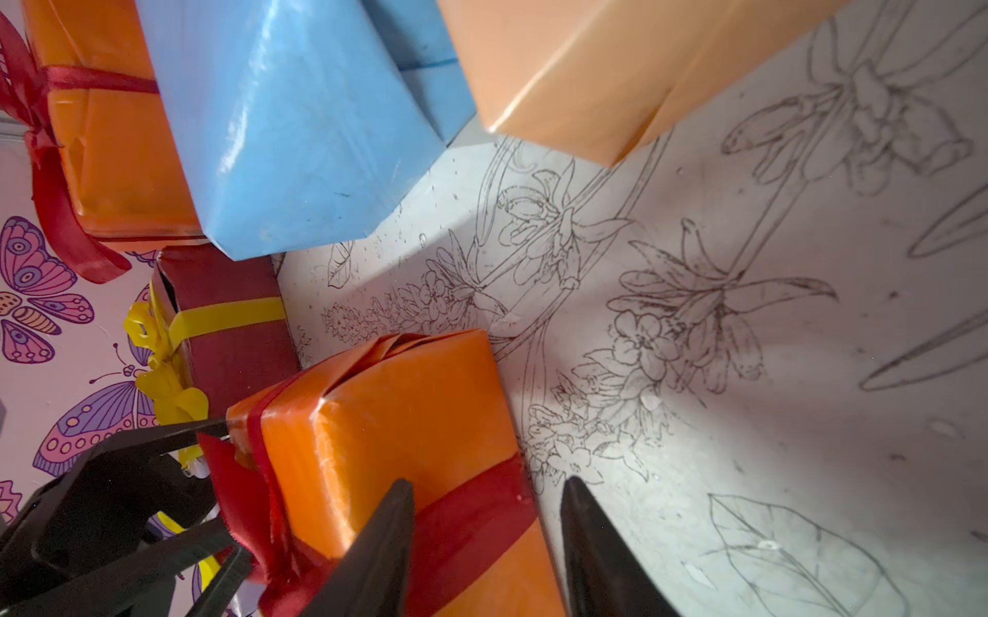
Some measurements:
Horizontally, the yellow ribbon at pixel (180, 403) is offset from the gripper to the left.
The picture puts the red ribbon bow at pixel (98, 264) at a depth of 9 in.
In its own frame, the gripper should go toward the red ribbon bow at pixel (98, 264) by 10 in left and 0 in up.
Projected onto the approach axis, the distance from the fingertips to the yellow ribbon at pixel (180, 403) comes to 5 in.
